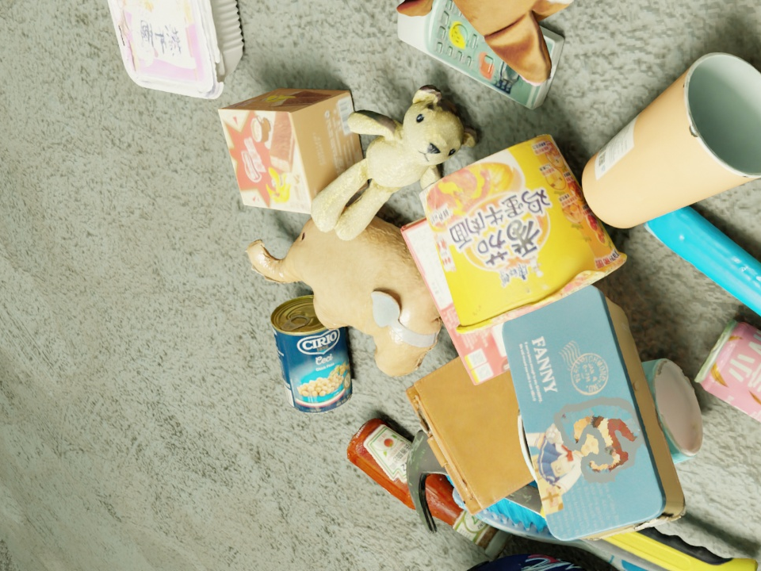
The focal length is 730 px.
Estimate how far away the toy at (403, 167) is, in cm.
60.6
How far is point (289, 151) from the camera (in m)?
0.63
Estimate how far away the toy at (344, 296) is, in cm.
70.2
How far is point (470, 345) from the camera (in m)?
0.62
